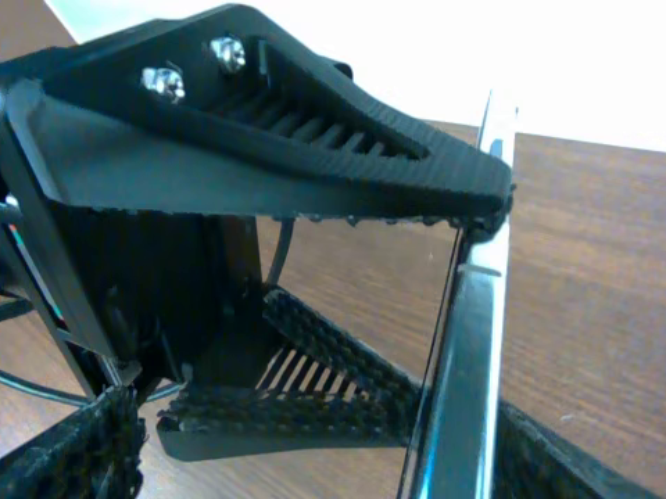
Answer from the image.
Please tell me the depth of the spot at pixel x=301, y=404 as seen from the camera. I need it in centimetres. 13.2cm.
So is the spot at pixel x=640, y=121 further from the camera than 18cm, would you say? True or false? True.
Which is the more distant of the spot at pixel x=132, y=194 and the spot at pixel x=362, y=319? The spot at pixel x=362, y=319.
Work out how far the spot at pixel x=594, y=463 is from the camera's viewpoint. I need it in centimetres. 6.6cm.
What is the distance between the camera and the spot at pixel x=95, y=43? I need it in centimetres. 7.4cm.
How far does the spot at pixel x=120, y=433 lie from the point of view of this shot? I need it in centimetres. 8.5cm.
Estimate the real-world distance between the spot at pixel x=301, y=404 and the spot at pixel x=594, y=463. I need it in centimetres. 8.2cm.
